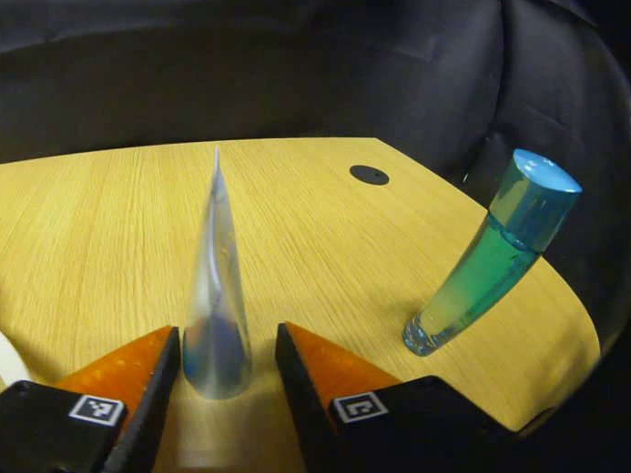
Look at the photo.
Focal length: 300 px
1. Tell me how far into the scene the point at x=474, y=204 sits, measured from the camera.
0.352 m
2. How far would I have to move to get from the point at x=280, y=77 to the point at x=44, y=278 in a straight line?
0.377 m
3. From the camera's point of view, which is nearer: the point at x=44, y=278 or the point at x=280, y=77?
the point at x=44, y=278
4. When you look at this photo, can you tell me which of the two, the point at x=15, y=206 or the point at x=428, y=69, is positioned farther away from the camera that took it?
the point at x=428, y=69
5. How long would a straight line from the point at x=15, y=206 to the point at x=474, y=204 be?
0.538 m
